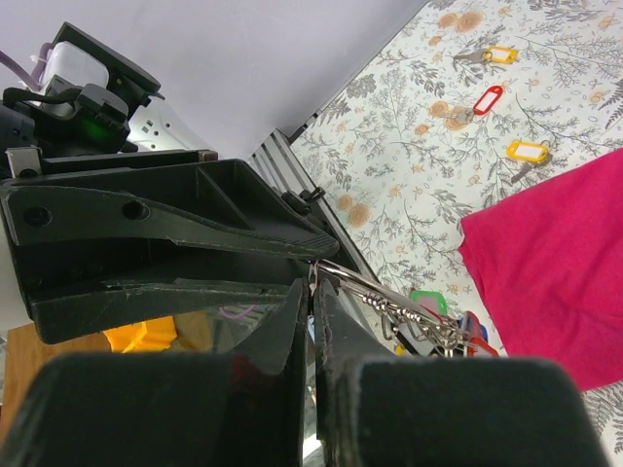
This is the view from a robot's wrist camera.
camera-to-spot at (x=459, y=140) distance: 21.0 inches
distance camera to the spot at (x=389, y=78): 26.0 inches
camera depth of the spot at (x=327, y=252): 6.0 inches
farthest of the spot at (x=145, y=345) and the spot at (x=406, y=106): The spot at (x=145, y=345)
camera depth of the spot at (x=439, y=42): 24.4 inches
the spot at (x=406, y=106)–the spot at (x=327, y=252) distance: 21.0 inches
distance between the spot at (x=459, y=140) and the spot at (x=145, y=345): 26.1 inches
the spot at (x=589, y=385) observed depth: 13.6 inches
